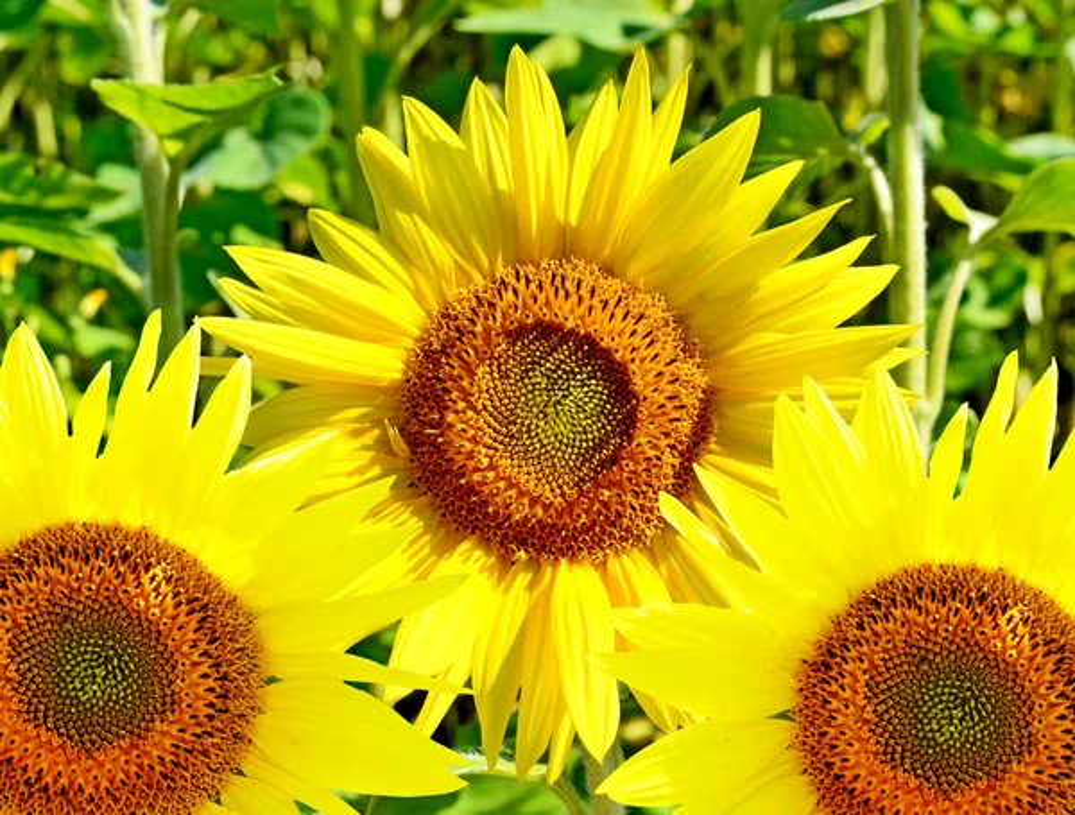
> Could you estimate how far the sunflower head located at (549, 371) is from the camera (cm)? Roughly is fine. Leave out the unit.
85
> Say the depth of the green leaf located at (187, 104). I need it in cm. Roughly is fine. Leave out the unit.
95
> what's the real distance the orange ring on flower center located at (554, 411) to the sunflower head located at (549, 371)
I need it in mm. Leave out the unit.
13
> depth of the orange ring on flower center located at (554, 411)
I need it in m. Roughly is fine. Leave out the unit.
0.86
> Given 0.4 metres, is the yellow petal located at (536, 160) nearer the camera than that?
no
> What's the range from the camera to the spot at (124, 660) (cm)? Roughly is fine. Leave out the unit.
78
